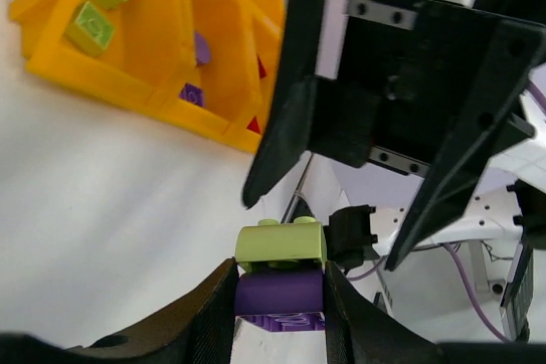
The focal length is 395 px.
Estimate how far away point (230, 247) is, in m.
0.515
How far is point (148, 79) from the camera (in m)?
0.385
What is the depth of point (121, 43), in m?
0.405
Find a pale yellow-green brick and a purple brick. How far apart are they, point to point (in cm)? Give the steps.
Pale yellow-green brick: pixel (281, 244), depth ≈ 13.7 cm
Purple brick: pixel (280, 291), depth ≈ 13.2 cm
Difference in the image plane ≈ 1.5 cm
Depth difference = 13.7 - 13.2 = 0.5 cm
Straight-line distance = sqrt(difference in the image plane^2 + depth difference^2) = sqrt(1.5^2 + 0.5^2) = 1.6 cm
